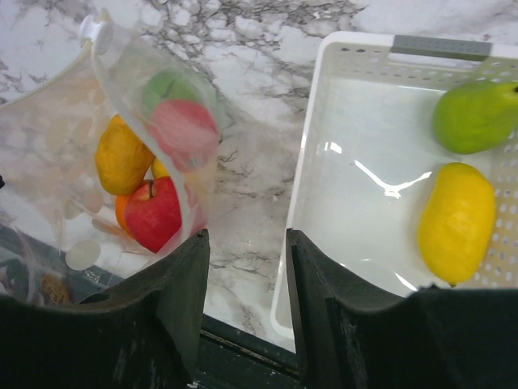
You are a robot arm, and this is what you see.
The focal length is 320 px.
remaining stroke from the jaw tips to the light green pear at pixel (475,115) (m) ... 0.154
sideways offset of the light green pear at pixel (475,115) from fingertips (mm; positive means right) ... +198
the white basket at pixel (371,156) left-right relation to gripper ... right
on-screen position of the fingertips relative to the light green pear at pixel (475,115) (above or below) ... below
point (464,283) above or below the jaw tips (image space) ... below
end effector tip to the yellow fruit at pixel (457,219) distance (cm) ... 24.6
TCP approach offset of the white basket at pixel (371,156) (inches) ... 7.5
